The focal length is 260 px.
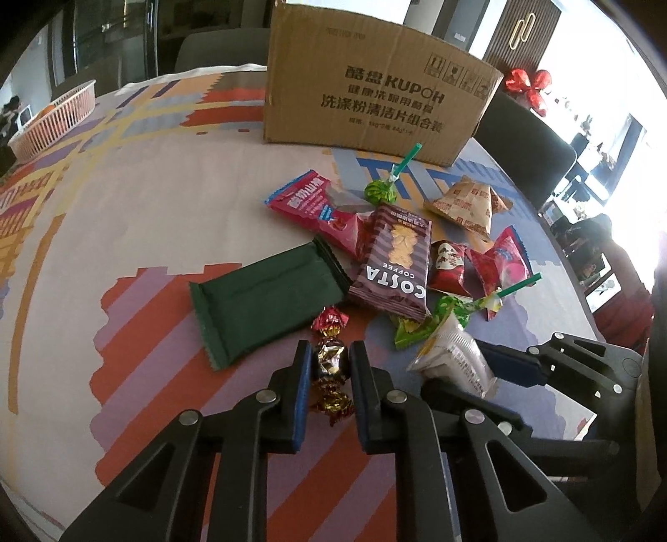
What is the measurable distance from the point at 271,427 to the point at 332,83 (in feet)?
0.812

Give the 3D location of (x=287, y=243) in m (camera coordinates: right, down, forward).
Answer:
(-0.029, -0.027, 0.169)

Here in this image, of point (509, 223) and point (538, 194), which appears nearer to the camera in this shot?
point (509, 223)

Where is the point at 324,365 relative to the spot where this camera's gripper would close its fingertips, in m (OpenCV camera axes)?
(-0.002, 0.002, -0.018)

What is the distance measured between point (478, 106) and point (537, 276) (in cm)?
21.4

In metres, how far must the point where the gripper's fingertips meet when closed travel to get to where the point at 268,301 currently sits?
0.042

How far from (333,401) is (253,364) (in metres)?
0.046

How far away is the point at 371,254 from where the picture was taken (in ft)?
0.495

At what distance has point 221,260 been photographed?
153 mm

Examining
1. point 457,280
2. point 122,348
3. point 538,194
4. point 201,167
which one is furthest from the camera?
point 538,194

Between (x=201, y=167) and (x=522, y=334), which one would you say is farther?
(x=201, y=167)

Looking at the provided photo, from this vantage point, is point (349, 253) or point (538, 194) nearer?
point (349, 253)

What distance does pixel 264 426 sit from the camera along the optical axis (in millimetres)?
67

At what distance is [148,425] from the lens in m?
0.093

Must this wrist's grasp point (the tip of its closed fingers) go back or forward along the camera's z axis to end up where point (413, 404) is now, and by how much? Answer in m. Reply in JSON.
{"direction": "back", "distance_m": 0.057}

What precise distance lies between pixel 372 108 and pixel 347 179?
8.1cm

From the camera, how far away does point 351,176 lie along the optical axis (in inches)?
8.76

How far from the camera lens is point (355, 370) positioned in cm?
9.7

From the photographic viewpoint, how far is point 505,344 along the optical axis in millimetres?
160

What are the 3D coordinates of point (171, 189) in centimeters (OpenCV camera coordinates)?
(-13.5, -7.9, 17.6)

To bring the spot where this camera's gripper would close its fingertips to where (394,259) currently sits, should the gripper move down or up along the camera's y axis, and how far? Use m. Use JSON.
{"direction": "up", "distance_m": 0.049}

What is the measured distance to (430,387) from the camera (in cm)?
10.9

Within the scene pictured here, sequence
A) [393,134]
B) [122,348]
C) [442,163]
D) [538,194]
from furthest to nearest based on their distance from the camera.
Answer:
[538,194] > [442,163] > [393,134] > [122,348]

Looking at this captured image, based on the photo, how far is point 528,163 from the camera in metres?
0.508

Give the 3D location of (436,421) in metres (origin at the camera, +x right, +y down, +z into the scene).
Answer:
(0.034, 0.045, 0.069)

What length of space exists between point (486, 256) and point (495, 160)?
676 mm

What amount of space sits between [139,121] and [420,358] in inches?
17.33
